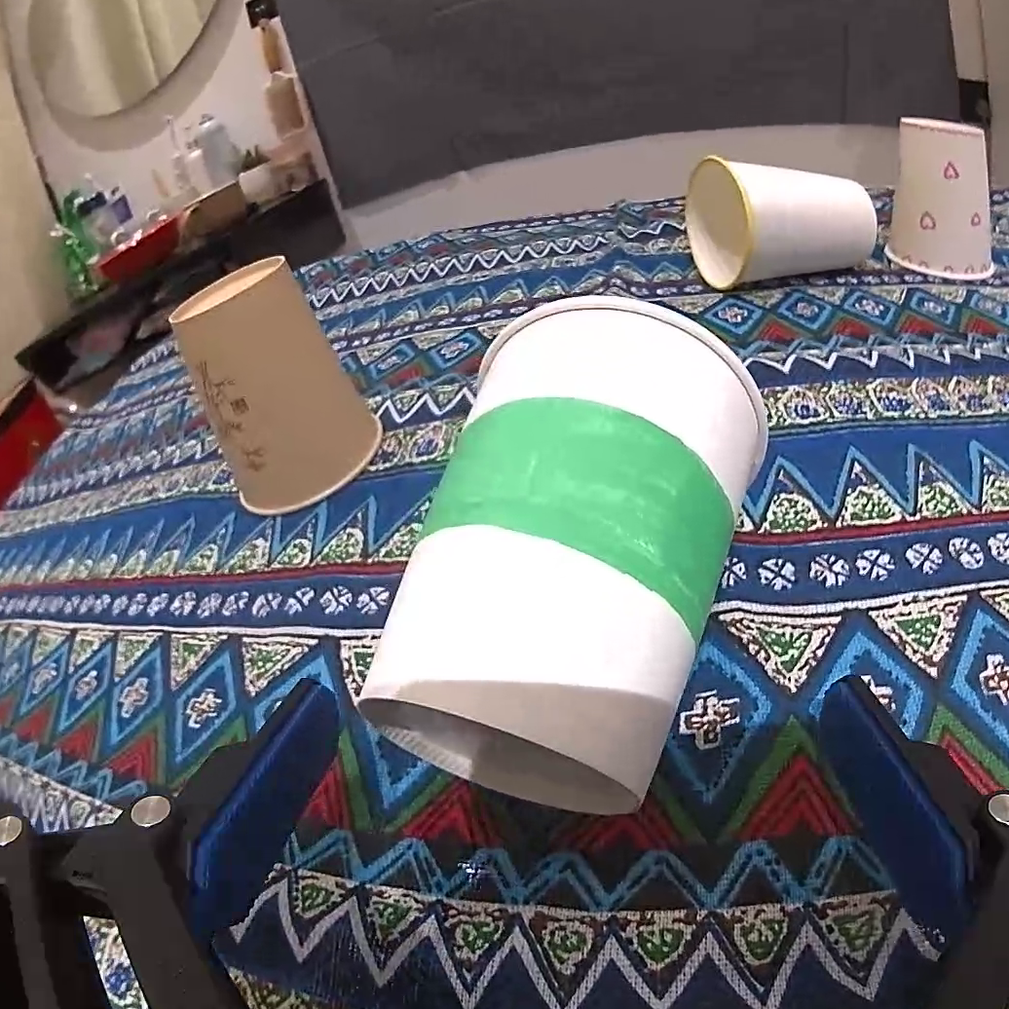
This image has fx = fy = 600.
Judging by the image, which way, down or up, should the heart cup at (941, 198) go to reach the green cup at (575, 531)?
down
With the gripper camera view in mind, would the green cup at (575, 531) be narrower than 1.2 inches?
No.
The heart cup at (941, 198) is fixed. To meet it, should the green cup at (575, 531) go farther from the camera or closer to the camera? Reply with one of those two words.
farther
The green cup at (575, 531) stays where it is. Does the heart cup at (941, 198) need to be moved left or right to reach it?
left
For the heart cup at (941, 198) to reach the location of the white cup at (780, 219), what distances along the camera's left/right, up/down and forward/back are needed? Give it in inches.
4.2 left / 1.4 down / 0.1 back
